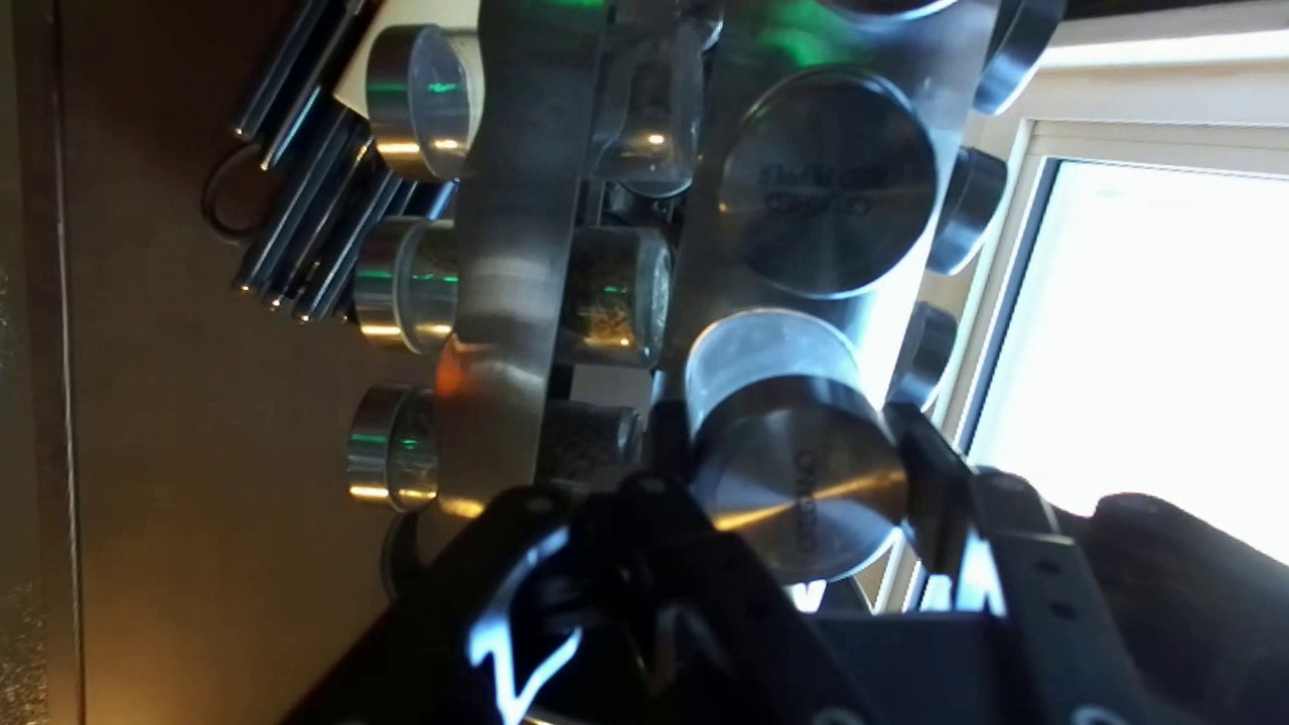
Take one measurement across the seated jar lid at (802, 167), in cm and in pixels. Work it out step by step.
Actual span ≈ 4.6 cm
Edges: (741, 128), (915, 240)
Apparent span = √((915 − 741)² + (240 − 128)²) = 207 px
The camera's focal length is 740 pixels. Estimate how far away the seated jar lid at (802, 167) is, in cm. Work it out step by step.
Depth = focal length × actual span / apparent span = 740 × 4.6 / 207 = 16.4 cm
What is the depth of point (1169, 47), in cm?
43.6
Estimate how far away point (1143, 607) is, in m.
0.12
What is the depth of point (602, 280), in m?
0.19
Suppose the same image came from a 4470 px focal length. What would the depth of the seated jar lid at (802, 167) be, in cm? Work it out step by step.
Depth = focal length × actual span / apparent span = 4470 × 4.6 / 207 = 99.3 cm
